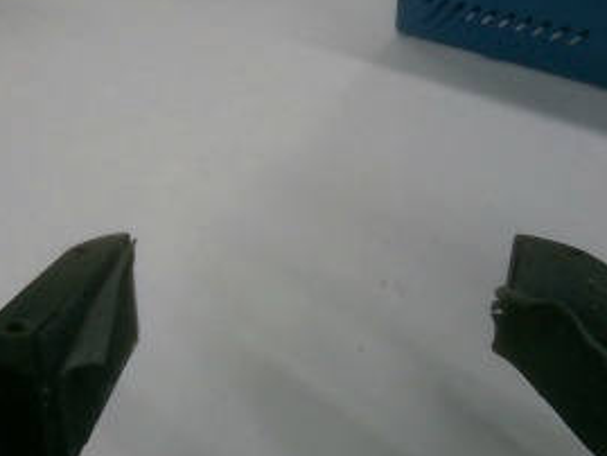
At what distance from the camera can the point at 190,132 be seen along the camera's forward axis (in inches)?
7.52

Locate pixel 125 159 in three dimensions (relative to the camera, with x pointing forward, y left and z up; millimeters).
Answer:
(185, 69, 27)

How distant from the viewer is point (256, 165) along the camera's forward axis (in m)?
0.176

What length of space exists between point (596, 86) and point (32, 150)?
0.219 m

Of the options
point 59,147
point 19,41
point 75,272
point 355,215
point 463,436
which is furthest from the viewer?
point 19,41

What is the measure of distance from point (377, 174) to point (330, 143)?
0.077ft

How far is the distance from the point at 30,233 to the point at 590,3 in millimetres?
204

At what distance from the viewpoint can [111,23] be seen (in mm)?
254

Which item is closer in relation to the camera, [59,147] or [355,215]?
[355,215]

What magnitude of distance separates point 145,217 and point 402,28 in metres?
0.137

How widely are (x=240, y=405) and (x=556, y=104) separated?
5.99 inches

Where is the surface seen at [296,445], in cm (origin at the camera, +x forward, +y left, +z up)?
(11.6, 0.2, -5.2)

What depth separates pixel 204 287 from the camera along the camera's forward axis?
5.73 inches

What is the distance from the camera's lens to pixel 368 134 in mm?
181

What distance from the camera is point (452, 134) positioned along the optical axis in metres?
0.178

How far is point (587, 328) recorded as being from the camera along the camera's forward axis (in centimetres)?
7.6

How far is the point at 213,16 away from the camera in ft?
0.814

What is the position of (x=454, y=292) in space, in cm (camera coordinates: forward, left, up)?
(13.9, -4.2, -1.8)

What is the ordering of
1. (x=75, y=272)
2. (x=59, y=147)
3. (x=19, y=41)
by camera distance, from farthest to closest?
1. (x=19, y=41)
2. (x=59, y=147)
3. (x=75, y=272)

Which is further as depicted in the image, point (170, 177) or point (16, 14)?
point (16, 14)

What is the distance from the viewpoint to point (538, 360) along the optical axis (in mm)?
84

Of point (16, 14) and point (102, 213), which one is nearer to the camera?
point (102, 213)

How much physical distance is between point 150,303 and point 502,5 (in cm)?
16.2
